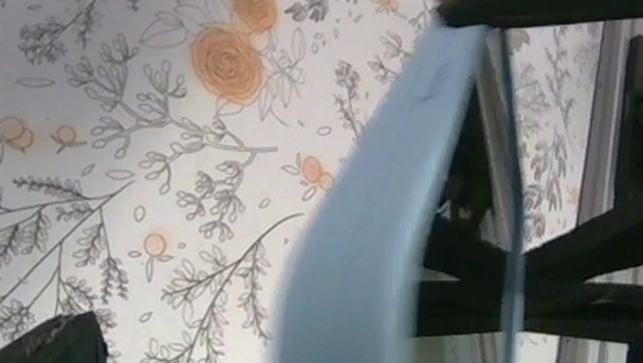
Which is more close to camera, point column 38, row 126 or point column 228, row 182? Answer: point column 38, row 126
Which is more close to camera, point column 220, row 335 or point column 298, row 122? Answer: point column 220, row 335
Which is more close to camera, point column 529, row 282 or point column 30, row 213? Answer: point column 529, row 282
What is the distance between the camera and point column 228, row 355? Answer: about 0.298m
